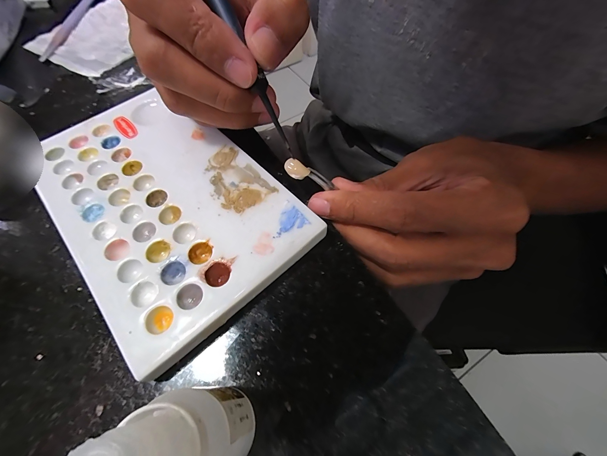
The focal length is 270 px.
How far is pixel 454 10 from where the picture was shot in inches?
6.80

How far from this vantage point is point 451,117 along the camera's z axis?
0.757 feet

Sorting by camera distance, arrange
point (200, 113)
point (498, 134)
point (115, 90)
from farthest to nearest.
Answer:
point (498, 134) > point (115, 90) > point (200, 113)

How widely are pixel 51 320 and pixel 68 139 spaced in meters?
0.104

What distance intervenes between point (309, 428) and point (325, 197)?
0.093 metres

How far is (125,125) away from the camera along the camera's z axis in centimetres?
16.1

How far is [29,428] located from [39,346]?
0.029m

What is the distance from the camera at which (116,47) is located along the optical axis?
22.5cm

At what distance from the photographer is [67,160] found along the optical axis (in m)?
0.149

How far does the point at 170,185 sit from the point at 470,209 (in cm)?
14.4

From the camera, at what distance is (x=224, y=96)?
11.4cm

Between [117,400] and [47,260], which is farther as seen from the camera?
[47,260]

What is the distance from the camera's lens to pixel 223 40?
0.321 ft

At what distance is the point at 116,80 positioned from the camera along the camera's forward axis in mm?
204

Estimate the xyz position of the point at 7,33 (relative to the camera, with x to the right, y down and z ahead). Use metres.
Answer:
(-0.254, -0.167, 0.231)

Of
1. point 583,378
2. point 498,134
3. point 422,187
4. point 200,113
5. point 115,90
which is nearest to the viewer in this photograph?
point 200,113

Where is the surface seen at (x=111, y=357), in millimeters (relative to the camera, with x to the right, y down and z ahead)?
(-78, 53, 109)

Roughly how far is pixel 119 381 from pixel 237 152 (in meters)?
0.116

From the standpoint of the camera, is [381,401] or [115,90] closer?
[381,401]

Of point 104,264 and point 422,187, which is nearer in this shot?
point 104,264

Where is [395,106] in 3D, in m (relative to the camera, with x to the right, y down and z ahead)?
(0.087, -0.116, 0.256)

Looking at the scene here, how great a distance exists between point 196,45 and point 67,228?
0.101m

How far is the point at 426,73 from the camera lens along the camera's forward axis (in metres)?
0.217
